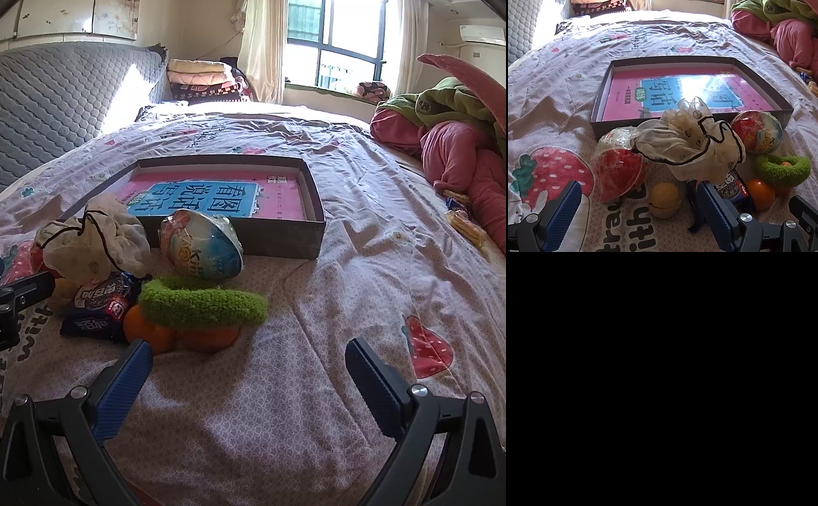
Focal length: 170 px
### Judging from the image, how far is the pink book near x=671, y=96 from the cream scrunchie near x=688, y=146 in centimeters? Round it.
Around 17 centimeters, point to point.

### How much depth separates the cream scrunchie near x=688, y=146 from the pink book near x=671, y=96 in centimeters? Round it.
Around 15 centimeters, I think.

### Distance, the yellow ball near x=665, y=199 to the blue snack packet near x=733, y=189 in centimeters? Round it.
They're about 6 centimeters apart.

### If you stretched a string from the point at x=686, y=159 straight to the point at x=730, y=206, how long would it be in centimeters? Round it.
Straight line: 5 centimeters.

